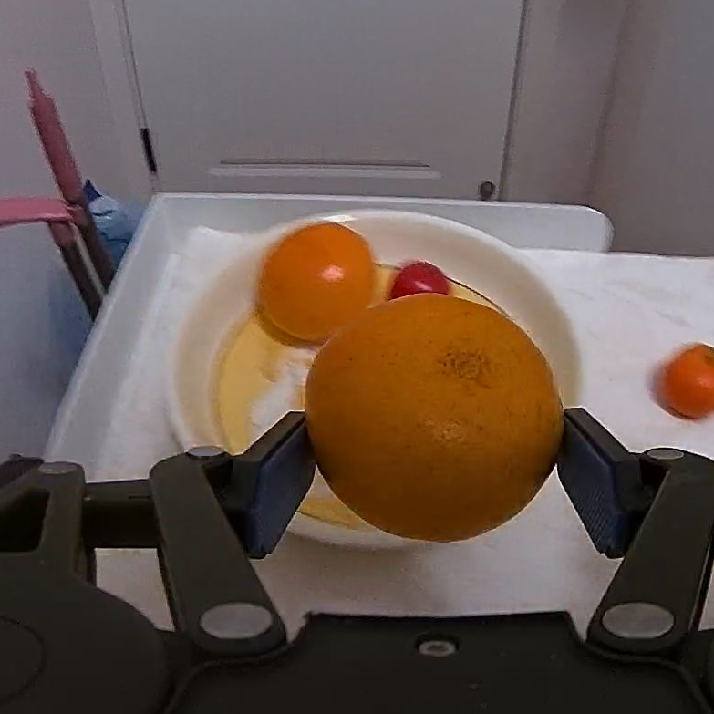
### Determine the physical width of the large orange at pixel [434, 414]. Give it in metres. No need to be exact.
I'd say 0.05 m.

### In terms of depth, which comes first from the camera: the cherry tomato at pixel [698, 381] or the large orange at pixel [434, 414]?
It looks like the large orange is nearer.

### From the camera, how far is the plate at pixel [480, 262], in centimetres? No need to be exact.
Its depth is about 37 cm.

